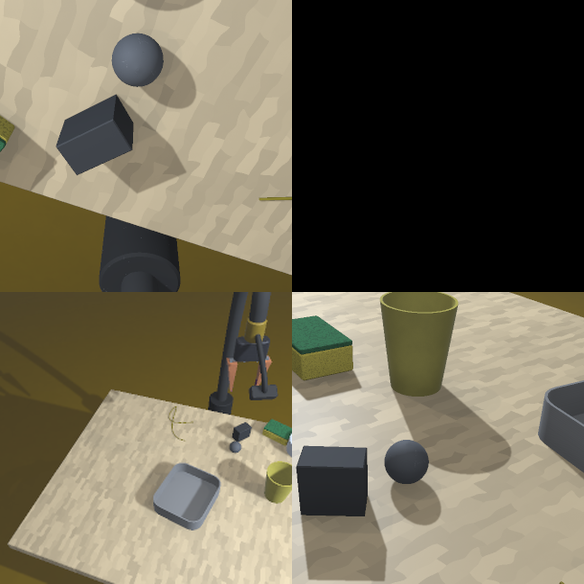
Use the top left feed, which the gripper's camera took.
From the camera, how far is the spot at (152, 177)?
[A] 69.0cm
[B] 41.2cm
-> B
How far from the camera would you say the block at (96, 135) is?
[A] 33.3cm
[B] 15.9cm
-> A
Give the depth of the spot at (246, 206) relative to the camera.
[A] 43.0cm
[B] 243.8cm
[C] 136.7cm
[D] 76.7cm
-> A
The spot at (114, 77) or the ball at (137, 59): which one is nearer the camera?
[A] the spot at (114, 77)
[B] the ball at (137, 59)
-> B
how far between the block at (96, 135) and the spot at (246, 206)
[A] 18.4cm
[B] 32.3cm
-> A
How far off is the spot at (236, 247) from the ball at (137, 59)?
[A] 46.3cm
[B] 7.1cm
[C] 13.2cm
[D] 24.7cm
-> D
